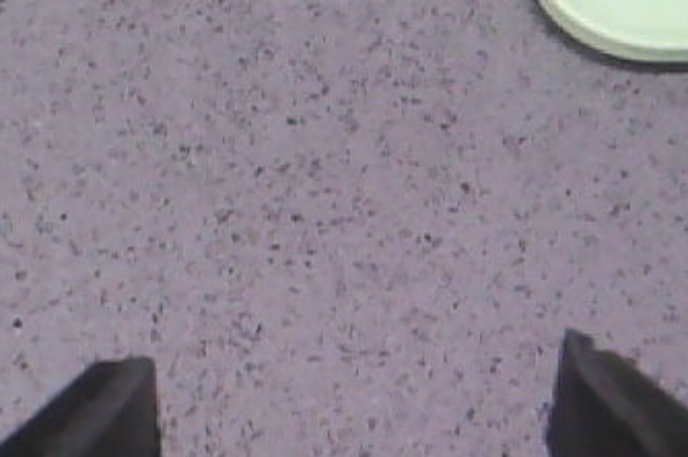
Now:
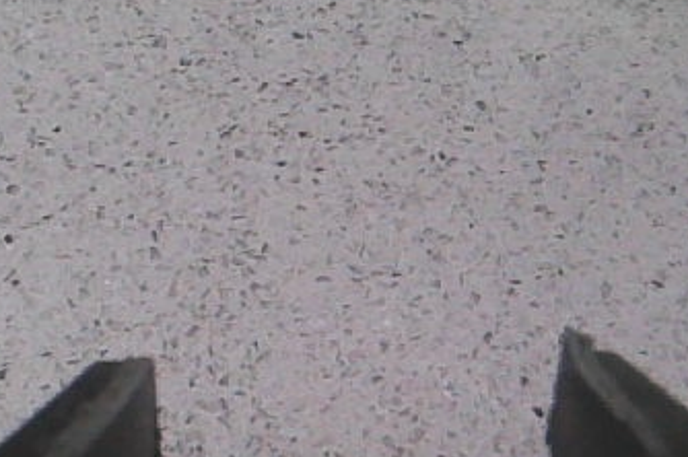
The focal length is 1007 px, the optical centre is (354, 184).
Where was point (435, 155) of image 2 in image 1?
[422, 237]
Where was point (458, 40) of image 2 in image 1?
[444, 124]
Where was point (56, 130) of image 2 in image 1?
[63, 217]
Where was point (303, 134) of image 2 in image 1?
[296, 218]
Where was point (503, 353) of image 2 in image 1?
[485, 429]
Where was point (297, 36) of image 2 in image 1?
[291, 121]
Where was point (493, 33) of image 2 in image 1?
[477, 117]
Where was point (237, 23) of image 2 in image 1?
[235, 110]
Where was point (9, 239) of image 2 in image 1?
[18, 324]
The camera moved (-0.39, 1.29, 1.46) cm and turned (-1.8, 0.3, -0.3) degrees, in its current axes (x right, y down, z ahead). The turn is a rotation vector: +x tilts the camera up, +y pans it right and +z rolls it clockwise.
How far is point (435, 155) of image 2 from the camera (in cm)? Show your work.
Match in image 1: (422, 237)
Lens distortion: small
With the camera's turn undone = (422, 237) rotated by (1.8, -0.3, 0.3) degrees = (416, 206)
Parallax in y = 206 - 155 = 51 px
Pixels from centre = 206 - 184 = 22 px
Depth = (focal length * move down - pixels from centre * move ahead) / parallax = (1007 * 1.29 - 22 * 1.46) / 51 = (1299.03 - 32.12) / 51 = 1266.91 / 51 = 24.8 cm
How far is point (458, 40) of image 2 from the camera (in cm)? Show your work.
Match in image 1: (444, 124)
Lens distortion: small
With the camera's turn undone = (444, 124) rotated by (1.8, -0.3, 0.3) degrees = (439, 93)
Parallax in y = 93 - 40 = 53 px
Pixels from centre = 93 - 184 = -91 px
Depth = (focal length * move down - pixels from centre * move ahead) / parallax = (1007 * 1.29 - (-91) * 1.46) / 53 = (1299.03 - (-132.86)) / 53 = 1431.89 / 53 = 27.0 cm
